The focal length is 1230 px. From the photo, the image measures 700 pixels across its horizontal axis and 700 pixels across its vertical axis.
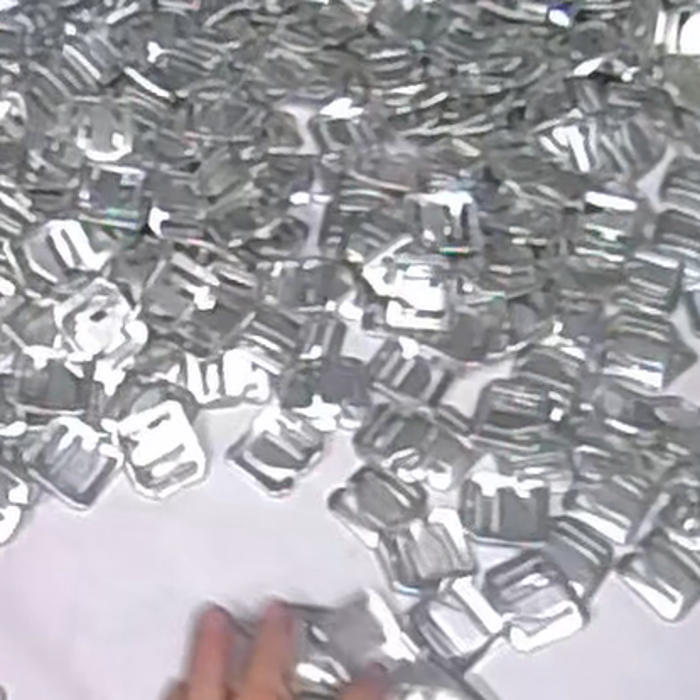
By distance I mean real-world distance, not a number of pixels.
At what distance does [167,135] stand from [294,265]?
93mm

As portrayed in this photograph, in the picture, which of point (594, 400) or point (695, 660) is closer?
point (695, 660)

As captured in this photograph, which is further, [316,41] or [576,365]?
[316,41]

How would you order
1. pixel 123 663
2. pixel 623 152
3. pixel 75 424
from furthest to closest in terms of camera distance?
pixel 623 152
pixel 75 424
pixel 123 663

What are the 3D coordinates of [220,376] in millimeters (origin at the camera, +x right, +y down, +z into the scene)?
(-55, 11, 516)

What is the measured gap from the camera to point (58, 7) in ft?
1.98

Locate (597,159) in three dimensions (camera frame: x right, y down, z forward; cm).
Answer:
(12.0, -9.3, 61.0)

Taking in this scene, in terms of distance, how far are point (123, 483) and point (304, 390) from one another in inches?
3.40

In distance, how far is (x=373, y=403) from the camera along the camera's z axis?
523mm

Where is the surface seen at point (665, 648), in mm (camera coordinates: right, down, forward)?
(119, 113, 481)

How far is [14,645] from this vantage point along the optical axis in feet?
1.48

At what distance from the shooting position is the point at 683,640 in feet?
1.59

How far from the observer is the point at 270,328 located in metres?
0.53

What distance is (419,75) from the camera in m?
0.62

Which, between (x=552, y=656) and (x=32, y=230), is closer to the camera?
(x=552, y=656)

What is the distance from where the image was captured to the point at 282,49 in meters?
0.63

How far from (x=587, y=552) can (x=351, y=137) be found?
23.4cm

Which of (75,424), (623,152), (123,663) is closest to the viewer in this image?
(123,663)

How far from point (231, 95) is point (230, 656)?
0.946ft

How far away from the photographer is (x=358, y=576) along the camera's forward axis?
1.562 ft

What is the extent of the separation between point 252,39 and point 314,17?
0.04 m

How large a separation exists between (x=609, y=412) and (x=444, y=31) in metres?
0.23

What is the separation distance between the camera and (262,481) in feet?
1.63
